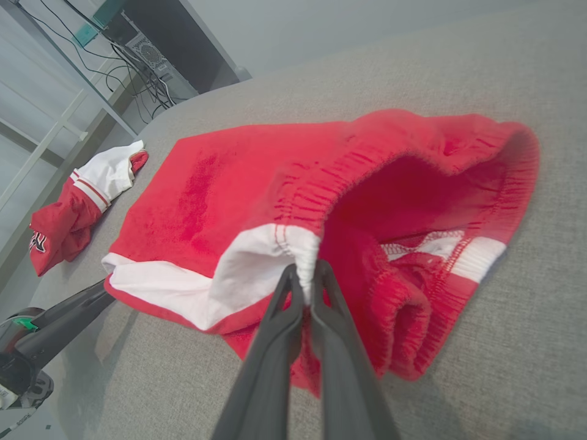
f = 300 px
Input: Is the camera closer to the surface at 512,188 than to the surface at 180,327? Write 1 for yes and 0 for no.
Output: 1
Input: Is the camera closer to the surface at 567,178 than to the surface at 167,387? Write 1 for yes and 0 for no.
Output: 1
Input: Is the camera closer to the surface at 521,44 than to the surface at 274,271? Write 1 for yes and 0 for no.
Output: 0
